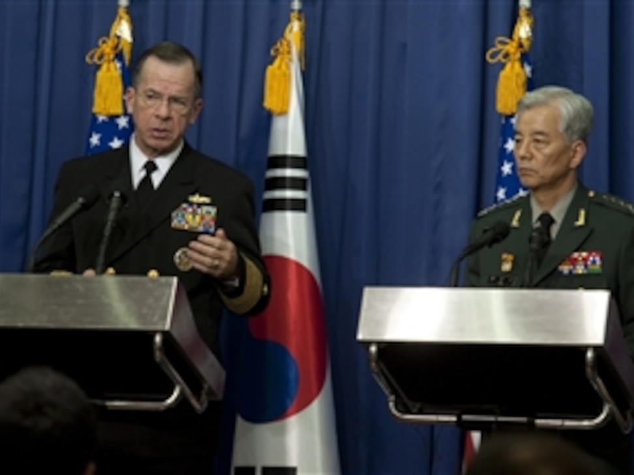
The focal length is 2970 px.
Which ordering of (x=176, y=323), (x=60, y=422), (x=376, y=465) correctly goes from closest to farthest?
(x=60, y=422) < (x=176, y=323) < (x=376, y=465)

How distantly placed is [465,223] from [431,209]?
262 mm

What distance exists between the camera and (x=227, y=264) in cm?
845

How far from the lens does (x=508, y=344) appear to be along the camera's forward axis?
6.94 metres

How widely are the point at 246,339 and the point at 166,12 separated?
1.67 meters

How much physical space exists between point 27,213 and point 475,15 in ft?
6.51

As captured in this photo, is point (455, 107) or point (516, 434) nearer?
point (516, 434)

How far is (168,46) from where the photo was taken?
9650 millimetres

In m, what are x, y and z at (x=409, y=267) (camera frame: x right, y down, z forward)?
(0.35, 0.11, 11.26)

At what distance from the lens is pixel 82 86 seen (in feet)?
38.8

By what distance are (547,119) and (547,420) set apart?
199cm

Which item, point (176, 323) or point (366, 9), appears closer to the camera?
point (176, 323)

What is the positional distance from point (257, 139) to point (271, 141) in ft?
1.53

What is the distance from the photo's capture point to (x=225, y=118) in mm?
11563

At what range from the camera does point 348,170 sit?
1143cm

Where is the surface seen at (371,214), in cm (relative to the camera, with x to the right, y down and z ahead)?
(21, -9, 1134)

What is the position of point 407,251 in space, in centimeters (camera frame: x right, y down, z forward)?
(34, 5, 1127)

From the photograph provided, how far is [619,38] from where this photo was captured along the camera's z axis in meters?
11.2

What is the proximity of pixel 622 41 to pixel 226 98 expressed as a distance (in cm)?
157

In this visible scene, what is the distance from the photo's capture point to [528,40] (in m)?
10.9

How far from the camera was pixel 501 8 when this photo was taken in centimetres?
1118

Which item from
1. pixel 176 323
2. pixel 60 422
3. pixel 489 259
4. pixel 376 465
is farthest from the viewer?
pixel 376 465
